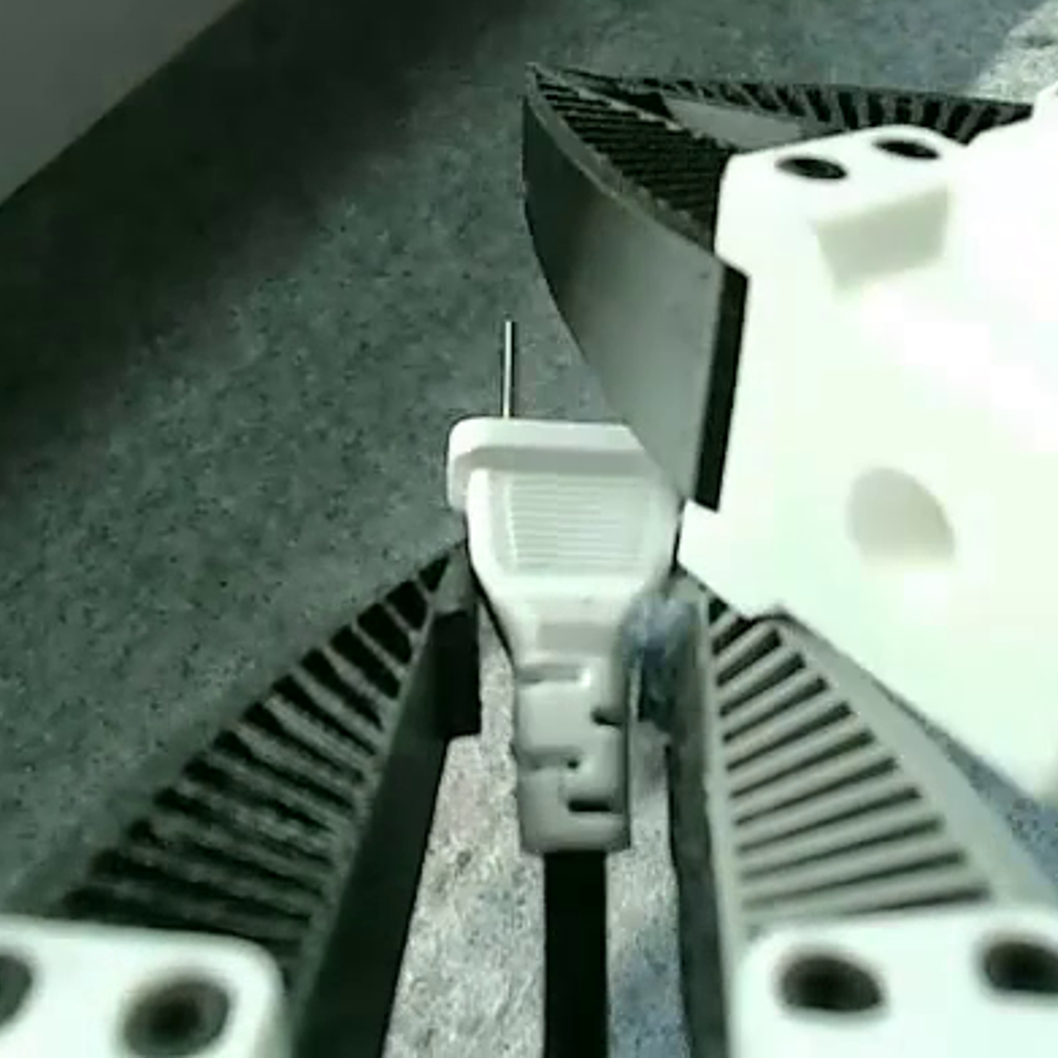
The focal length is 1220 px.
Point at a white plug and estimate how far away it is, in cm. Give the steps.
Position in the image: (572, 510)
Opposite edges: (491, 604), (670, 565)
Size in the image = sqrt((670 - 491)^2 + (604 - 565)^2) = 183 px
Physical size ≈ 1.8 cm
Depth = focal length * physical size / size in the image = 1220 * 1.8 / 183 = 12.0 cm
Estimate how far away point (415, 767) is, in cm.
10.8
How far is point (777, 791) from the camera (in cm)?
9.1
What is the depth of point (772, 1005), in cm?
7.0
